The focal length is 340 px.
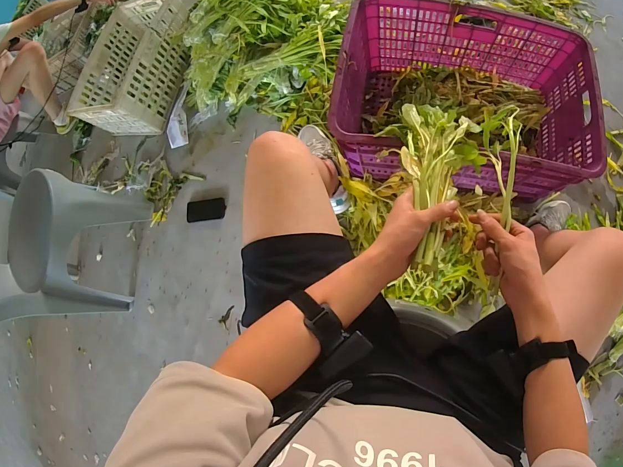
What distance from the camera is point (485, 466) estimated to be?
24.9 centimetres

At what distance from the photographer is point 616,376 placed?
0.75 metres

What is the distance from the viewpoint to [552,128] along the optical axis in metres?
0.80

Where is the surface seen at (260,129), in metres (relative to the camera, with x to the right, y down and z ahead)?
(-0.181, -0.343, 1.097)

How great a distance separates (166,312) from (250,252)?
0.81 m

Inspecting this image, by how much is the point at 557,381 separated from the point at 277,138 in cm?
50.3

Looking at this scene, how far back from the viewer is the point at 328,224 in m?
0.49

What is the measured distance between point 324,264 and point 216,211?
74.0 centimetres

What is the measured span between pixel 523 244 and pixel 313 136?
2.459 feet

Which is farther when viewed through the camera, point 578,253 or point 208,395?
point 578,253

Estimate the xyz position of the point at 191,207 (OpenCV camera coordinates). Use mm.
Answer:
(-420, -93, 1139)

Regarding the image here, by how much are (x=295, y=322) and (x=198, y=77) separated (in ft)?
3.20

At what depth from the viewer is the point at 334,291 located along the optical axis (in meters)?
0.40

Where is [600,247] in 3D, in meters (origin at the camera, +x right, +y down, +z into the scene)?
(0.418, 0.010, 0.369)

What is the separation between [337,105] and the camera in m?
0.67

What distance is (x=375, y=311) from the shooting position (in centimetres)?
49.3

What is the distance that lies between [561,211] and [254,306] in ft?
2.97

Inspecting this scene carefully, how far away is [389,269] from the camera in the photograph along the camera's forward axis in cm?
42.1

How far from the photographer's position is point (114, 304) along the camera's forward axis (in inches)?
46.01
